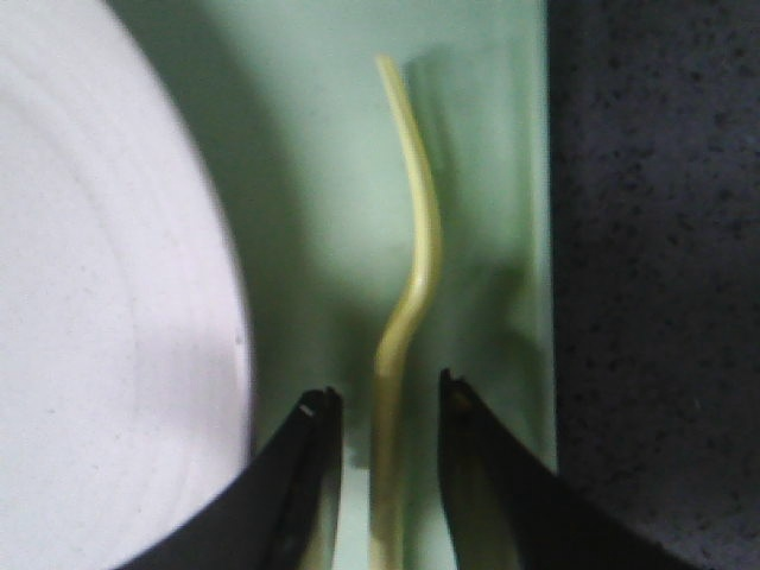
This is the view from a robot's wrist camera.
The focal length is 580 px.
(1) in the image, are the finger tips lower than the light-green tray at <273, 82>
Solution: yes
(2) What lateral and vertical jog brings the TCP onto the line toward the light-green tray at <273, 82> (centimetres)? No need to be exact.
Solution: left: 3 centimeters, then up: 6 centimeters
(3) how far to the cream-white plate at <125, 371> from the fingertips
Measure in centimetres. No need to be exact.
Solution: 7 centimeters
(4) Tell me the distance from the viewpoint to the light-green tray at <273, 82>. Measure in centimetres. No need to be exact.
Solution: 13 centimeters
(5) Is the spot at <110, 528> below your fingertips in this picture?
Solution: yes
